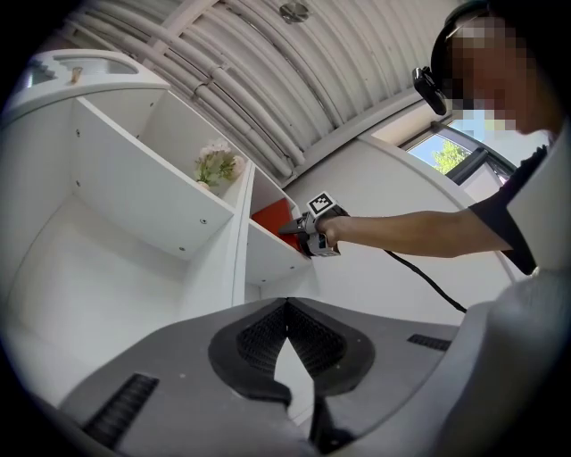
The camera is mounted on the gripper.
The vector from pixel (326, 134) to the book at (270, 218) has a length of 1408 mm.
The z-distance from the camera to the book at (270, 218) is 515 mm.
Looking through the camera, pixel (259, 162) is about 1105 mm away.
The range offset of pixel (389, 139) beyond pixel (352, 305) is 546 mm.
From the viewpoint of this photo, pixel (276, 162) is 1077 mm away.
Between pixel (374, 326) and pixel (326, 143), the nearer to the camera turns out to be pixel (374, 326).
